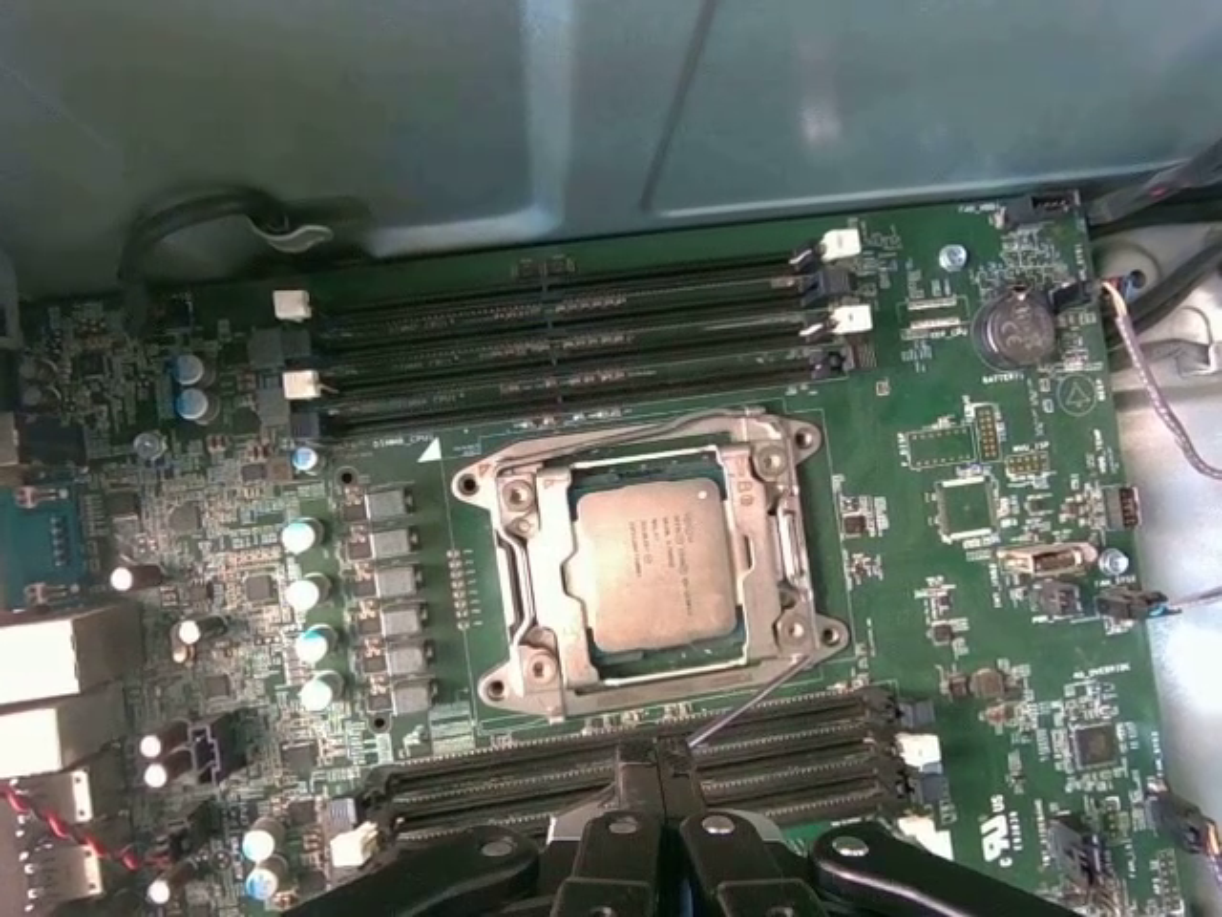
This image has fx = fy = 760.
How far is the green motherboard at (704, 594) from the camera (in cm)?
21.4
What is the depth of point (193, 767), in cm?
18.5
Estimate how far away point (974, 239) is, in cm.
22.1
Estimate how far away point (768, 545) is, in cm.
20.5
